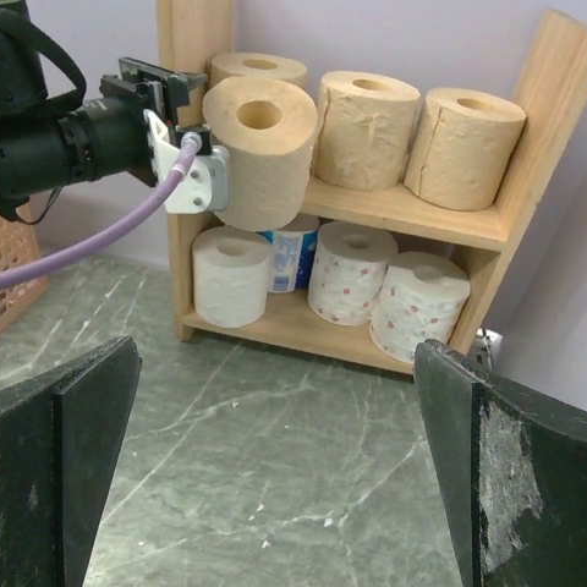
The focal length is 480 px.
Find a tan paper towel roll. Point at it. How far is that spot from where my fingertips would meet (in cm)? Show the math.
Where the fingertips would meet: pixel (284, 344), depth ≈ 14.9 cm
Tan paper towel roll: pixel (468, 135), depth ≈ 51.0 cm
Ahead = object depth − fingertip depth = 51.0 − 14.9 = 36.1 cm
Right of the fingertips ≈ 19.0 cm
Down from the fingertips ≈ -18.2 cm
Distance = √(ahead² + right² + down²) = √(36.1² + 19.0² + (-18.2)²) = 44.7 cm
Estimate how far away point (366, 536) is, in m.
0.53
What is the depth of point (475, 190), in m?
0.55
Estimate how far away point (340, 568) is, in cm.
50.3
